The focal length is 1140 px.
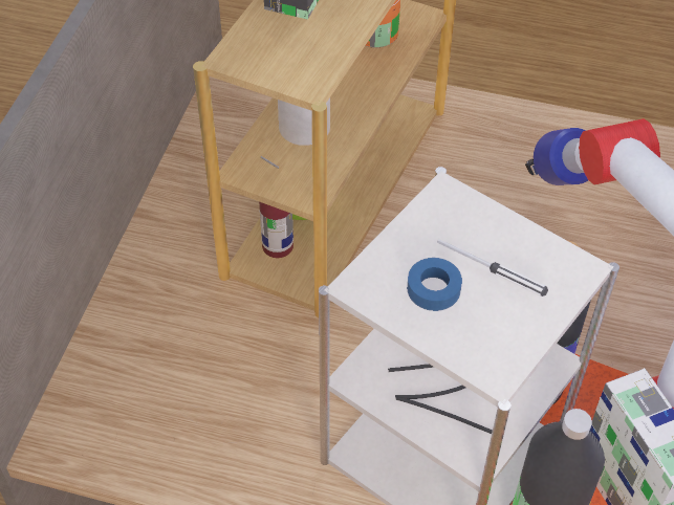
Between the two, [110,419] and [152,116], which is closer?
[110,419]

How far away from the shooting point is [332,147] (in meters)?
1.643

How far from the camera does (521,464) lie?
1.567 m

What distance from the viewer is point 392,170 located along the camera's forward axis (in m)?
1.904

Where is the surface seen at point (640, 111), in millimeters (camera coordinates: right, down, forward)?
(765, -355, 2868)

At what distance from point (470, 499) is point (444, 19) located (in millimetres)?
760

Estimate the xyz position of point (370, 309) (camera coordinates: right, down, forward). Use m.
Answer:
(0.037, 0.063, 1.253)

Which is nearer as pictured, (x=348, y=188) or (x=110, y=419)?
(x=110, y=419)

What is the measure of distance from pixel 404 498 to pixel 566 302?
42.1 cm

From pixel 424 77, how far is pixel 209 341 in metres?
1.430

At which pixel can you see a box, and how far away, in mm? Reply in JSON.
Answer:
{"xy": [647, 460], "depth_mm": 1391}

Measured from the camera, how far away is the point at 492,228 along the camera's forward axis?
1325mm

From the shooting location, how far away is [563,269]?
1.289 meters

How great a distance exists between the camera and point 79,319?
5.643 feet

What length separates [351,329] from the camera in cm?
172.0

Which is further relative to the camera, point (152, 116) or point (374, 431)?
point (152, 116)

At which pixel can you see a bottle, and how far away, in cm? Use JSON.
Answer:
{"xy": [556, 483], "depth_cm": 130.4}

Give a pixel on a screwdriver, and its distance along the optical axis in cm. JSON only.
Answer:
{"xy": [504, 272], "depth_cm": 127.0}

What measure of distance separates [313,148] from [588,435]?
485mm

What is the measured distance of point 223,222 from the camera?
1.671m
